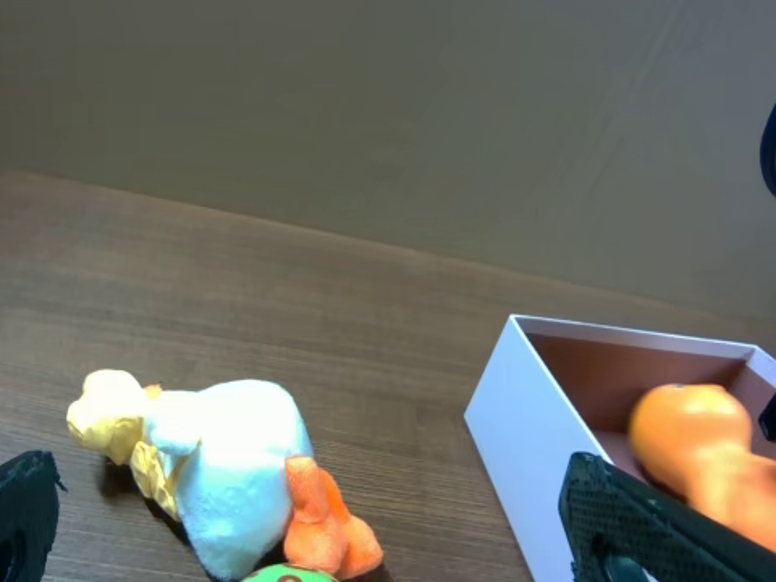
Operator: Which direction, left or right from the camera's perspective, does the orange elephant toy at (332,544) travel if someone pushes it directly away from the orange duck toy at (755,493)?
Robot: left
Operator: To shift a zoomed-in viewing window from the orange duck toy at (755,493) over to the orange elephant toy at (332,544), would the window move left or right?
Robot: left
